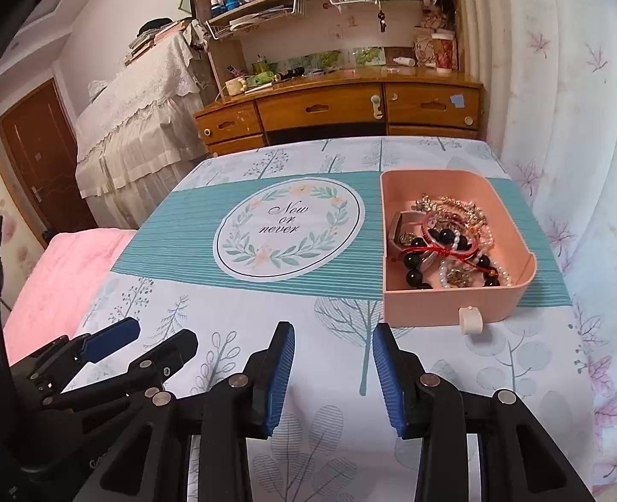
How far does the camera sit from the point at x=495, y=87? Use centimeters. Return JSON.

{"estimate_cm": 51.4}

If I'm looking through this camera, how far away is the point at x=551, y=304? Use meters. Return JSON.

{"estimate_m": 0.163}

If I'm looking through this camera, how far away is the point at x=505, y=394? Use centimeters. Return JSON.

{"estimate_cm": 5.6}

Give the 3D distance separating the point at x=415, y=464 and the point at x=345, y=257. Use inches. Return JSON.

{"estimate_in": 8.0}

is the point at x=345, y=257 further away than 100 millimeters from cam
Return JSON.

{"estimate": true}

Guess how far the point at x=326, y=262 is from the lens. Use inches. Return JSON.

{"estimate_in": 10.7}

